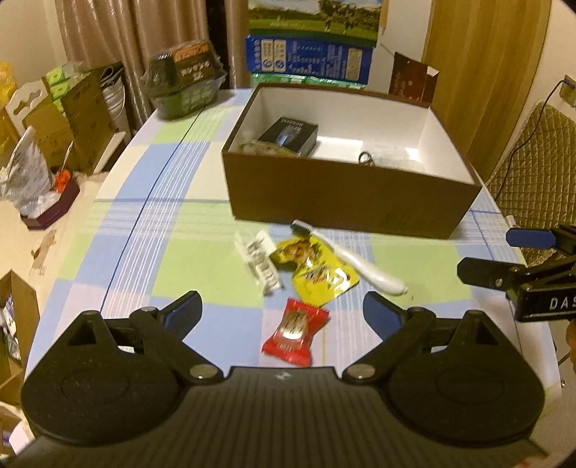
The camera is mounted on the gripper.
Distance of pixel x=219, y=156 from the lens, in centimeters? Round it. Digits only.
50
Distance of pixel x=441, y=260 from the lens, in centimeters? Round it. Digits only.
35
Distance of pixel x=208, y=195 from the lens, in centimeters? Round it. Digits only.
43
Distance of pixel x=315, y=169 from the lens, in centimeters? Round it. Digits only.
31
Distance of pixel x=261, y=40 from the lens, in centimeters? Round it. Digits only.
49
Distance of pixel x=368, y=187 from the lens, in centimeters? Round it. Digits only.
32
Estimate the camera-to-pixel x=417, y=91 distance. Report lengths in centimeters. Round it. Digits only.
54
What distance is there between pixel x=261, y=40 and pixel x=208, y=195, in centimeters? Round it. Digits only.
37
